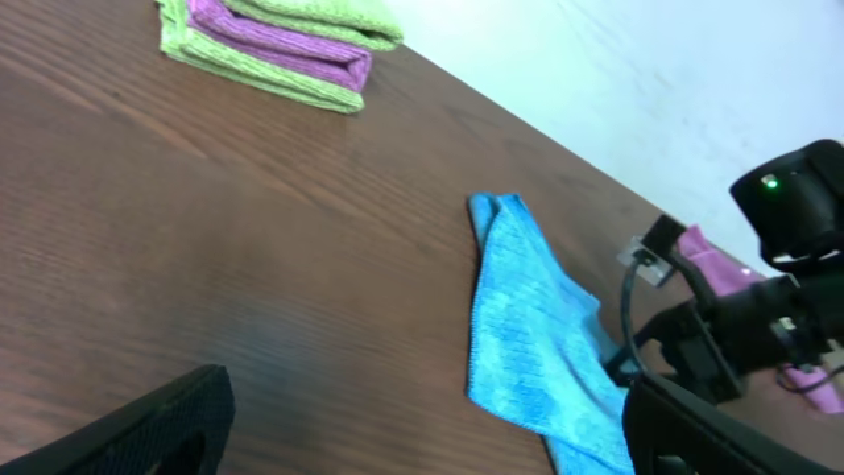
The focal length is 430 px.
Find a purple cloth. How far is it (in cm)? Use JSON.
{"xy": [323, 58], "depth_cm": 34.5}
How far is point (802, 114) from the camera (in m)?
0.68
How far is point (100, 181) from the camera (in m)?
0.23
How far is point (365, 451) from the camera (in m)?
0.22
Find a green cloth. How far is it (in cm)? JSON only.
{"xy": [189, 46], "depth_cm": 29.7}
